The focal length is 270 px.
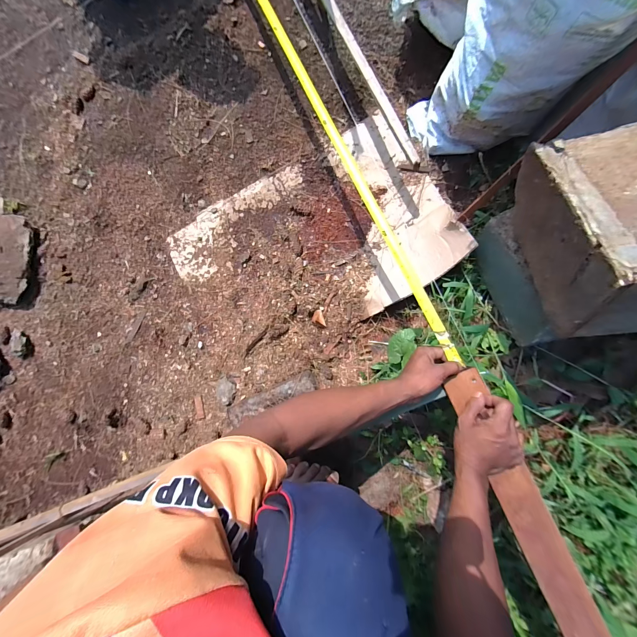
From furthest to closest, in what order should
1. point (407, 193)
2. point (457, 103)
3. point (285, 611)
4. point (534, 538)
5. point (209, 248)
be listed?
point (209, 248) → point (407, 193) → point (457, 103) → point (534, 538) → point (285, 611)

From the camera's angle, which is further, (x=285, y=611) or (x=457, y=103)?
(x=457, y=103)

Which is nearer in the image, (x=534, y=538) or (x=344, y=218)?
(x=534, y=538)

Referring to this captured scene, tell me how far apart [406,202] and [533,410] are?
0.574 m

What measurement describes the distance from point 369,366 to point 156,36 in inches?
47.64

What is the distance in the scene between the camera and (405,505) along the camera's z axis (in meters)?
0.698

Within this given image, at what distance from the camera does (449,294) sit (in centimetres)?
66.4

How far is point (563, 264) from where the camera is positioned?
14.61 inches

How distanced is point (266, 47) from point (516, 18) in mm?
706

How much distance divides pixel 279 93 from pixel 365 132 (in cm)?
29.1

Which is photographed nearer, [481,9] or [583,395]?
[481,9]

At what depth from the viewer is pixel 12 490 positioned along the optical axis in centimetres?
87.6

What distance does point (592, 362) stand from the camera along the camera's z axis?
22.52 inches

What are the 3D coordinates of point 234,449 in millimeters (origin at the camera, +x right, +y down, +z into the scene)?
(-84, 132, 273)

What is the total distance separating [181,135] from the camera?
0.823 m

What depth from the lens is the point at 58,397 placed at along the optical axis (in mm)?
861

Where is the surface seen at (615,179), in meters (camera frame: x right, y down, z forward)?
(0.377, -0.176, 0.345)

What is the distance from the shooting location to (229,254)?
0.805 meters

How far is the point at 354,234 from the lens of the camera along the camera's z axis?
74.2 cm

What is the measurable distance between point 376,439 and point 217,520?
0.552m

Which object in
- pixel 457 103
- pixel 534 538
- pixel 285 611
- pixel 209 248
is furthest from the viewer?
pixel 209 248

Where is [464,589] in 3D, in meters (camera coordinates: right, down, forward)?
(0.182, 0.337, 0.337)

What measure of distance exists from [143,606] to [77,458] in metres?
1.037
